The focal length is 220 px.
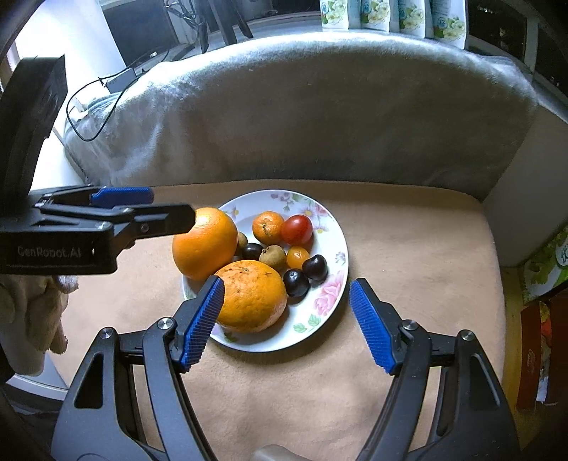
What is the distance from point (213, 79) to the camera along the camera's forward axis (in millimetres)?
176

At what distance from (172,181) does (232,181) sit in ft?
0.340

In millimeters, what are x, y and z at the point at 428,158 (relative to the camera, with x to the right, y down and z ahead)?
(163, -75, 201)

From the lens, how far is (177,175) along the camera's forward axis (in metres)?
0.293

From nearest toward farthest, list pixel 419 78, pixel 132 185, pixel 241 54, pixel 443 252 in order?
pixel 419 78 → pixel 241 54 → pixel 443 252 → pixel 132 185

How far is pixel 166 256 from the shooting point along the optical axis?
0.275 meters

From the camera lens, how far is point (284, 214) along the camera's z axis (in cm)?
25.2

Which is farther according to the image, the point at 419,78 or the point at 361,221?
the point at 361,221

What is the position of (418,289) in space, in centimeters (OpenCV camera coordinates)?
(13.7, 6.6, 18.6)

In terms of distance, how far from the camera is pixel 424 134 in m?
0.179

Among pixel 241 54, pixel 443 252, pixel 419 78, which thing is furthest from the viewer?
pixel 443 252

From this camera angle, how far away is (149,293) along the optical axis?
249 millimetres

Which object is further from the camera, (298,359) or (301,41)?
(298,359)

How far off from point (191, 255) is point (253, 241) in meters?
0.086

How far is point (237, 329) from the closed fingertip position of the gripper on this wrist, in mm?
68

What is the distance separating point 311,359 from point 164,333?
0.156m

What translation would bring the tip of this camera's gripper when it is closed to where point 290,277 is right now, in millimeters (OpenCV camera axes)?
(5, 13, 72)

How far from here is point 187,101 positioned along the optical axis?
0.194m

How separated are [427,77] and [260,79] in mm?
154

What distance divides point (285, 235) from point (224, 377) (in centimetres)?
16.3

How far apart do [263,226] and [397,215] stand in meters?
0.153

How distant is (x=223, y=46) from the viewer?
0.272m

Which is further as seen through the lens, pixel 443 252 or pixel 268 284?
pixel 443 252

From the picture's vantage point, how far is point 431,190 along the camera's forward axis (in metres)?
0.233

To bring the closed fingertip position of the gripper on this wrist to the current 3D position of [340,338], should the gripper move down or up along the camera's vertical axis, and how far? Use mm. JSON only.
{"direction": "down", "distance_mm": 71}

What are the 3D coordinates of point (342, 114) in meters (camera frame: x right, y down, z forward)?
(0.056, -0.107, 0.189)

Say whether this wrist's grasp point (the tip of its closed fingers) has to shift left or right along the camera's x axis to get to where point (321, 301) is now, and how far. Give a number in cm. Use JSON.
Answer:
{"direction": "right", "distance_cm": 3.2}
